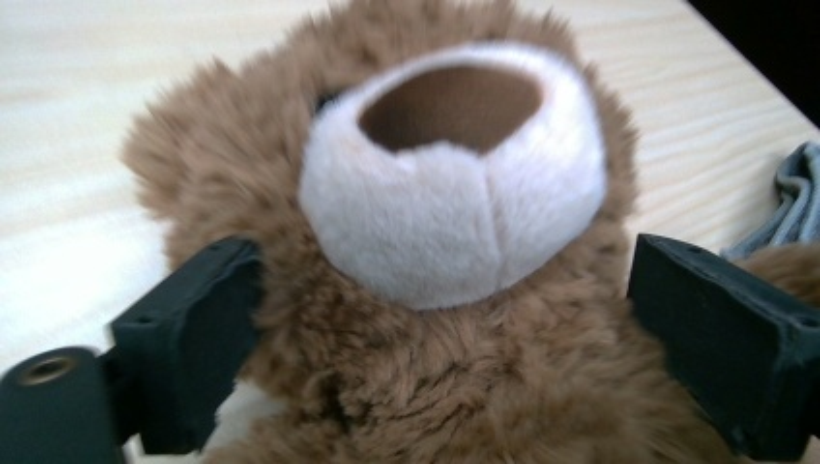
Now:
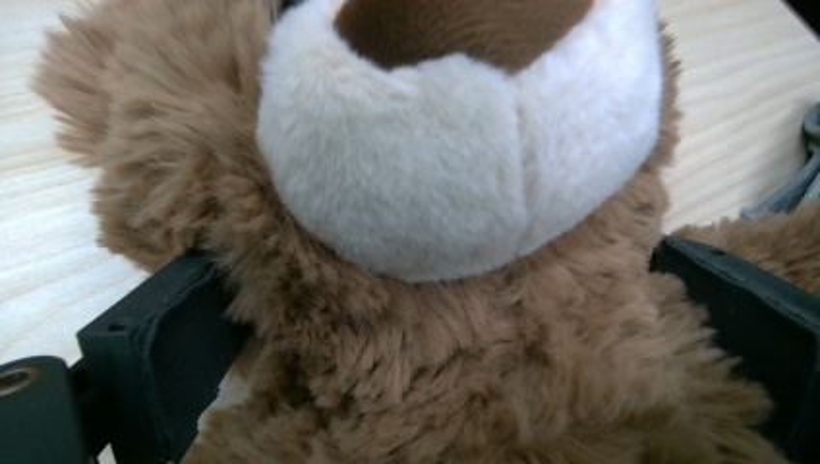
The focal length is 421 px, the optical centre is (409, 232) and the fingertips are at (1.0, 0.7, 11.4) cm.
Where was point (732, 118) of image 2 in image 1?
[710, 170]
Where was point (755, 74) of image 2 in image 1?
[730, 131]
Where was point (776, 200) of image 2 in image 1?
[751, 241]
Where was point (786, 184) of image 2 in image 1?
[759, 227]
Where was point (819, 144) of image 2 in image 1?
[788, 192]
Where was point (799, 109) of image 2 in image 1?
[772, 161]
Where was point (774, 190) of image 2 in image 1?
[749, 232]
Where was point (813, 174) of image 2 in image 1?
[781, 219]
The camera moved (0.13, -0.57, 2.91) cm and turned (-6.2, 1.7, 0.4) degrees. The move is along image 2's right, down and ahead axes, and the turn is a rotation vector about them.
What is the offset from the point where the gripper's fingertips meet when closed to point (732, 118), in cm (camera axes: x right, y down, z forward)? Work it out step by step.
Same point in image 1: (710, 170)
Lens distortion: small
Corrected for the turn = (710, 170) rotated by (6.2, -1.7, -0.4) degrees = (697, 122)
Disparity in x = 697 − 732 = -35 px
Pixels from centre = 697 − 409 = 288 px
Depth = (focal length × move right − pixels from centre × move ahead) ÷ disparity = (421 × 0.13 − 288 × 2.91) ÷ (-35) = (54.73 − 838.08) ÷ (-35) = -783.35 ÷ (-35) = 22.4 cm
Right of the camera = (x − centre x) × depth ÷ focal length = (732 − 409) × 22.4 ÷ 421 = 17.2 cm
Down from the camera = (y − centre y) × depth ÷ focal length = (118 − 232) × 22.4 ÷ 421 = -6.1 cm
From the fingertips = (right, down, depth) − fingertips = (17.2, -6.1, 22.4) − (1.0, 0.7, 11.4) = (16.2, -6.8, 11.0) cm
Between the fingers? no
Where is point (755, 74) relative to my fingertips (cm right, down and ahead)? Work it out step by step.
Same point in image 1: (730, 131)
Lens distortion: small
Corrected for the turn = (730, 131) rotated by (6.2, -1.7, -0.4) degrees = (720, 82)
Disparity in x = 720 − 755 = -35 px
Pixels from centre = 720 − 409 = 311 px
Depth = (focal length × move right − pixels from centre × move ahead) ÷ disparity = (421 × 0.13 − 311 × 2.91) ÷ (-35) = (54.73 − 905.01) ÷ (-35) = -850.28 ÷ (-35) = 24.3 cm
Right of the camera ≈ 20.2 cm
Down from the camera ≈ -9.2 cm
From the fingertips = (right, down, depth) − fingertips = (20.2, -9.2, 24.3) − (1.0, 0.7, 11.4) = (19.2, -9.9, 12.9) cm
Between the fingers? no
